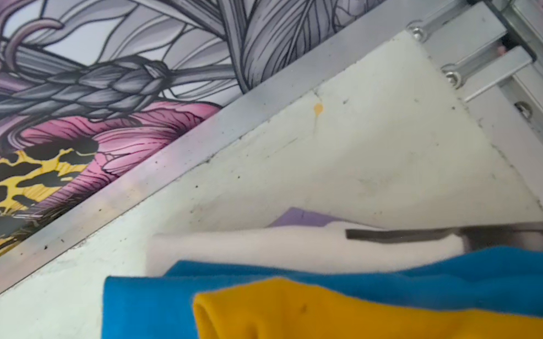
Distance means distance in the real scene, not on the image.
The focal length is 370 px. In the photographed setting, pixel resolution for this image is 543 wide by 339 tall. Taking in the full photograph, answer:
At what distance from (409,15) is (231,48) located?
10.1cm

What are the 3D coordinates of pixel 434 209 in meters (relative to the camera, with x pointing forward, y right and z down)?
(0.163, 0.072, 0.017)

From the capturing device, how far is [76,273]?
19.7 cm

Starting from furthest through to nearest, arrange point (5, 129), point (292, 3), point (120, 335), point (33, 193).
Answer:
point (33, 193) > point (292, 3) > point (5, 129) > point (120, 335)

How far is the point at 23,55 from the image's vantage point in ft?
0.44

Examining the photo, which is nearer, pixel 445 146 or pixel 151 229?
pixel 445 146

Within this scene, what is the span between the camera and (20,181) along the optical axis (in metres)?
0.19

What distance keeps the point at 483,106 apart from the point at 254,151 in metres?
0.12

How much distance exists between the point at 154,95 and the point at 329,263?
11.7 cm

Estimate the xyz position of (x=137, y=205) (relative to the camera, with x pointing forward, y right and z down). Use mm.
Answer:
(197, -72, 19)

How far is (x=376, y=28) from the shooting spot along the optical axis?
0.683 ft

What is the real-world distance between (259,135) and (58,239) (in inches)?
5.44

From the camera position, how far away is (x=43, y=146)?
176 millimetres

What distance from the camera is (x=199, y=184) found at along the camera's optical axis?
19.2 cm

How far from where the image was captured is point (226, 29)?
6.85 inches

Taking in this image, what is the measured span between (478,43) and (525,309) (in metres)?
0.14

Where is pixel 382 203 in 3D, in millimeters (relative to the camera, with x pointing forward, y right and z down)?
(169, 51, 15)

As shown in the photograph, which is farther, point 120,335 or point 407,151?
point 407,151

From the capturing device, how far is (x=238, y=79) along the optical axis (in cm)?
21.1

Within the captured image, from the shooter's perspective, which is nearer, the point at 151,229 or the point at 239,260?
the point at 239,260

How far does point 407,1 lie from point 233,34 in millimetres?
102

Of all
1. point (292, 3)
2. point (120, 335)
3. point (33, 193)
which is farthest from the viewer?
point (33, 193)

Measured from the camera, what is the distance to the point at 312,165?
18.1 cm
